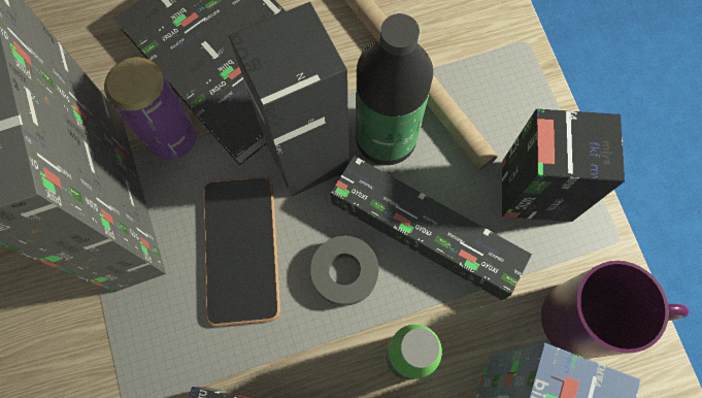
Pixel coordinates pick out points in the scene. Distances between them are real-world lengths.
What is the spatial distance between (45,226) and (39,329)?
0.253m

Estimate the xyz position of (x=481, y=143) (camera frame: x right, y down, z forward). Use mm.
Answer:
(138, -58, 666)

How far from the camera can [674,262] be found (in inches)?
55.58

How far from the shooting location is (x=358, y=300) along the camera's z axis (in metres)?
0.626

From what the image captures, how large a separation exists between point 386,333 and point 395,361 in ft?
0.353

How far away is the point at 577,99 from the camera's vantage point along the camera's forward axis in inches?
60.11

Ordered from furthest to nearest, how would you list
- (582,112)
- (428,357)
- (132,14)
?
(132,14)
(582,112)
(428,357)

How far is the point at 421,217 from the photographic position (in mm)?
627

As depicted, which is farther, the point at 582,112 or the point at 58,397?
the point at 58,397

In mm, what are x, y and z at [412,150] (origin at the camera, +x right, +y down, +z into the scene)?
(67, -53, 683)

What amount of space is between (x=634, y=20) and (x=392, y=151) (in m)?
1.230

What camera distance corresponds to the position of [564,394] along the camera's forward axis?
434mm

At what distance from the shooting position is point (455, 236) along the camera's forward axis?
621 mm

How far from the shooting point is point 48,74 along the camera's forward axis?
0.493 m

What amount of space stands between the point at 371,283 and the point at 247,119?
0.714 ft

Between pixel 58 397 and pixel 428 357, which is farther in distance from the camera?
pixel 58 397

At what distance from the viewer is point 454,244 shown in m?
0.619
